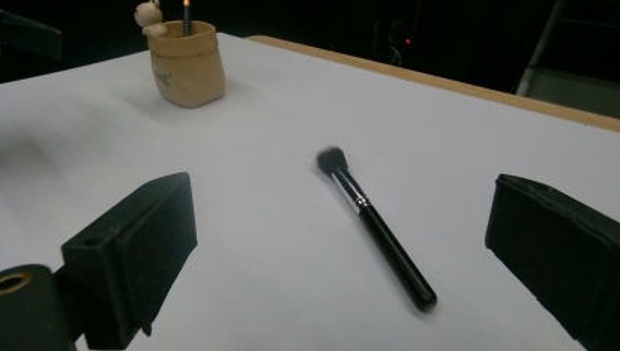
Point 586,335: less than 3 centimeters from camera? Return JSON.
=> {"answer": false}
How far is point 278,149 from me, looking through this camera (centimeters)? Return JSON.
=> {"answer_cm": 29.6}
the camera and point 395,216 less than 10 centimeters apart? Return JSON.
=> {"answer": false}
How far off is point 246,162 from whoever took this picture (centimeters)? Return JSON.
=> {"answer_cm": 27.9}
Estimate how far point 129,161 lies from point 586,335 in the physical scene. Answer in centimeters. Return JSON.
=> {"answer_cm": 30.8}
